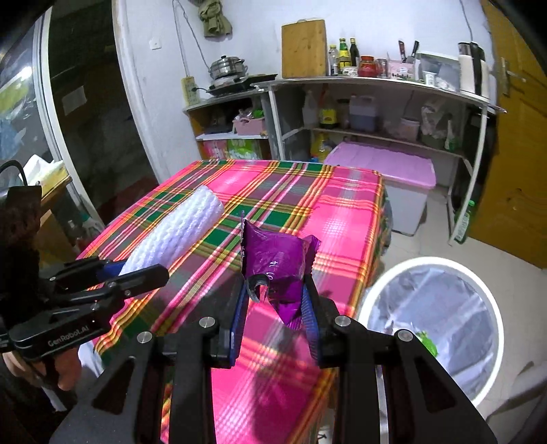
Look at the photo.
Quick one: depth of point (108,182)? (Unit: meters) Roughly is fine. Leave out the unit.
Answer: 2.4
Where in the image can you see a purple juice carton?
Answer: no purple juice carton visible
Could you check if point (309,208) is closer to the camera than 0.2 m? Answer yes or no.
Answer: no
